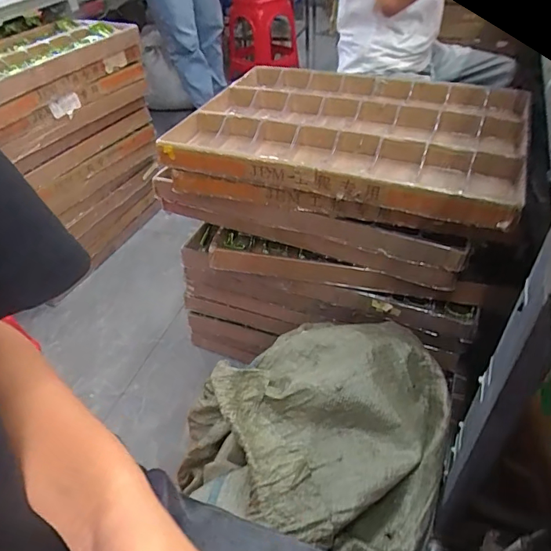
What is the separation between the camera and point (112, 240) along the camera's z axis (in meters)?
1.590

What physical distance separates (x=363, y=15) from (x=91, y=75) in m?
0.773

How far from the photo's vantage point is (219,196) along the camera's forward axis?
0.876 meters

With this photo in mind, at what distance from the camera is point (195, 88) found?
1.958 metres

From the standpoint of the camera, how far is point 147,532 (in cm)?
19.2

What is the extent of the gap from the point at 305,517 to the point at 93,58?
1342 mm

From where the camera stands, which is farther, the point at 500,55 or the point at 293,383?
the point at 500,55

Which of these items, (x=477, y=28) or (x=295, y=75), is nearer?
(x=295, y=75)

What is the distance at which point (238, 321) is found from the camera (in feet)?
3.629

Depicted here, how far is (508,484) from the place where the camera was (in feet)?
2.215

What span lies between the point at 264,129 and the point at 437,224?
384 millimetres

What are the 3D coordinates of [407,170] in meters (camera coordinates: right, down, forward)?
(0.232, -0.185, 0.778)

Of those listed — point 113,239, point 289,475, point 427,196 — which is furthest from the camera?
point 113,239

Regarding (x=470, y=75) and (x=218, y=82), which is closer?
(x=470, y=75)

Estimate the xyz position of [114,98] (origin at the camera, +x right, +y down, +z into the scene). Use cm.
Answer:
(-50.5, -55.4, 139.1)

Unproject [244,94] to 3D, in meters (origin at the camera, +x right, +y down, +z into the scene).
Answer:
(-0.070, -0.410, 1.005)

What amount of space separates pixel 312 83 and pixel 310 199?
447mm

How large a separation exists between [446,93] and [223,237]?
595 mm

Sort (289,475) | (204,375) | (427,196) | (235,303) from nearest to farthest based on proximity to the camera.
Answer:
(289,475)
(427,196)
(235,303)
(204,375)

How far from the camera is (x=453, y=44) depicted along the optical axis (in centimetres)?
142.3

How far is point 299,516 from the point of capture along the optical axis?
1.915 feet

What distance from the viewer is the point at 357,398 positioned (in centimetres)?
67.9

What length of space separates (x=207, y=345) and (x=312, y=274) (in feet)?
1.436
